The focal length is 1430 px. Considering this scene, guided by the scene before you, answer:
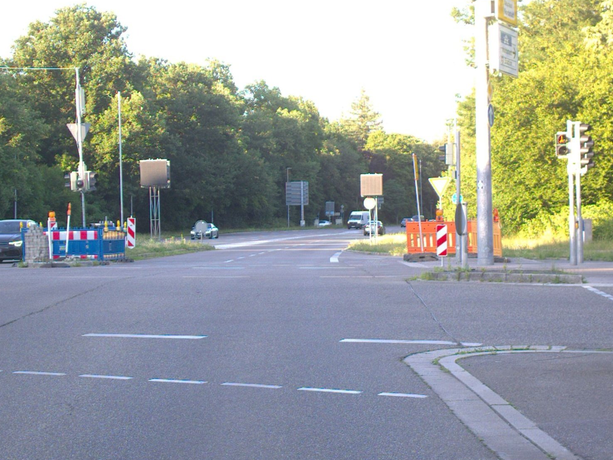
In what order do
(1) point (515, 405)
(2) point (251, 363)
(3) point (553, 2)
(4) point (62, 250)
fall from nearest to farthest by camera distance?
1. (1) point (515, 405)
2. (2) point (251, 363)
3. (4) point (62, 250)
4. (3) point (553, 2)

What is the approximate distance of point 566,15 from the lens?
263 feet

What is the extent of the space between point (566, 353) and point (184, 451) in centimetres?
629

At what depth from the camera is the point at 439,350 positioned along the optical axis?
47.0ft

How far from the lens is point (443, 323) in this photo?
674 inches

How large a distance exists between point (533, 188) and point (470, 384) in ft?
169

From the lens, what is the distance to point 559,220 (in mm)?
61408

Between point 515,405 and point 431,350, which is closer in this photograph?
point 515,405

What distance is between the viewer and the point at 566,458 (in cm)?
870

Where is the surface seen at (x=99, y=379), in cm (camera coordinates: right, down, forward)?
(-177, 127, 1220)

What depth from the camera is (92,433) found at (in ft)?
31.1

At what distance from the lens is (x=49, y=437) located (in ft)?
30.4

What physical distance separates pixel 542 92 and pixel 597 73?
3.29 metres

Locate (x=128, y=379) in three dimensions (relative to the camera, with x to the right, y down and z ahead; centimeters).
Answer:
(-152, 127, 1220)

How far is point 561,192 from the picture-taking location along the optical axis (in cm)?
6127

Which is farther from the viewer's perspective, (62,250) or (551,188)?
(551,188)

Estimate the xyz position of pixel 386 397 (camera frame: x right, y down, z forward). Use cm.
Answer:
(62, 128, 1104)

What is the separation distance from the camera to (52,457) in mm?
8608

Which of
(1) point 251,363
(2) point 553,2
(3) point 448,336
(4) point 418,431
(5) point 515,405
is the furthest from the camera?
(2) point 553,2

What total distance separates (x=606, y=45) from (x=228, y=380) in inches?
2213

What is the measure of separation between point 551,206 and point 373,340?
47595mm

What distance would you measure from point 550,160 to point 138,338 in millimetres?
48487

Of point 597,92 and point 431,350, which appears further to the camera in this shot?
point 597,92
